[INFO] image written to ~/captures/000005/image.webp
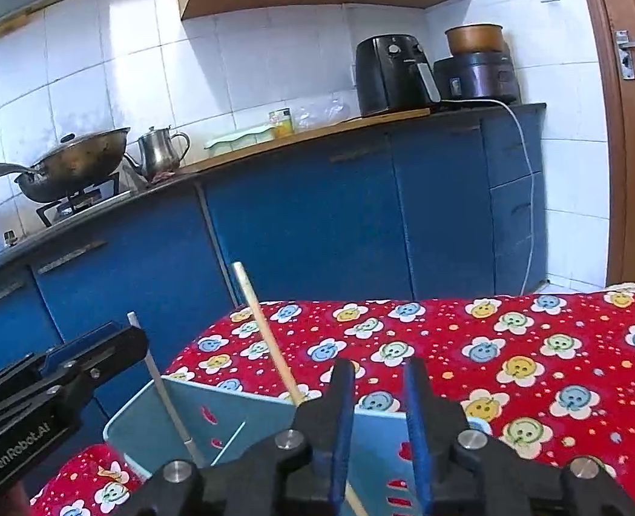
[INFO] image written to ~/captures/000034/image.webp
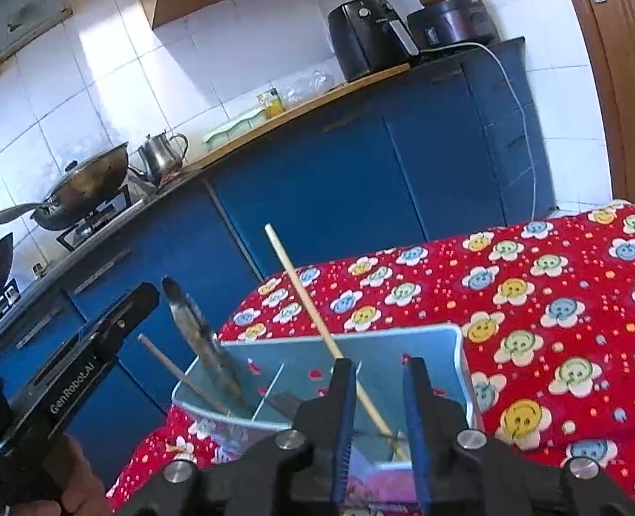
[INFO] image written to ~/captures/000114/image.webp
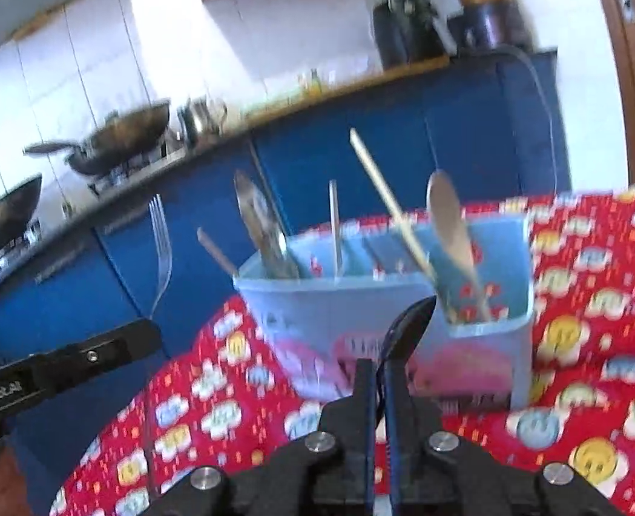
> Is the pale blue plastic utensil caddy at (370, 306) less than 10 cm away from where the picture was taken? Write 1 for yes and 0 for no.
0
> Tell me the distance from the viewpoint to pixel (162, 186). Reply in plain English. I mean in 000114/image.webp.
That's 70.6 cm.
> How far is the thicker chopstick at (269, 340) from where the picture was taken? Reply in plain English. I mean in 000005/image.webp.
16.9 cm, roughly.
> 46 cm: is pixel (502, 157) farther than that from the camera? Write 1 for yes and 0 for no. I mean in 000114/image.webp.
1
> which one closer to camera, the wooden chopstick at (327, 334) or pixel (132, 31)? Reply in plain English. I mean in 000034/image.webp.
Should be the wooden chopstick at (327, 334).
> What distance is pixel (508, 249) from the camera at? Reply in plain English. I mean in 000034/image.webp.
Pixel (508, 249) sits about 36.8 cm away.
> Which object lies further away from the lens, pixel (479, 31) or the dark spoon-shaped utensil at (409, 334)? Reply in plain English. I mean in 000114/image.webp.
Pixel (479, 31) lies farther out.
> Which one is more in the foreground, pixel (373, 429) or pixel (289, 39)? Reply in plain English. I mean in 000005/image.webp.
Pixel (373, 429), it seems.
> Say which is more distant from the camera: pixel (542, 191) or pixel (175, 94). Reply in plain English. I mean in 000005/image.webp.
Pixel (542, 191) sits farther back.
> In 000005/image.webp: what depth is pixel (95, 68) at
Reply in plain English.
Around 91.0 cm.
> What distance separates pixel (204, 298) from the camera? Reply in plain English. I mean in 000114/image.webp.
About 79.8 cm from the camera.
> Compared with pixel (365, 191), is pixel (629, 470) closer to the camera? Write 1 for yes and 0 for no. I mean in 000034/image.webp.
1
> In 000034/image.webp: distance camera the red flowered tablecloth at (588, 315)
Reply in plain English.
24.2 cm, roughly.
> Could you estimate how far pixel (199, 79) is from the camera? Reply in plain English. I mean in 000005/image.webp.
Roughly 108.0 cm.
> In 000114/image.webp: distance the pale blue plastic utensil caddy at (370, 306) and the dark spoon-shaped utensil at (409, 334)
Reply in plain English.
approx 6.9 cm
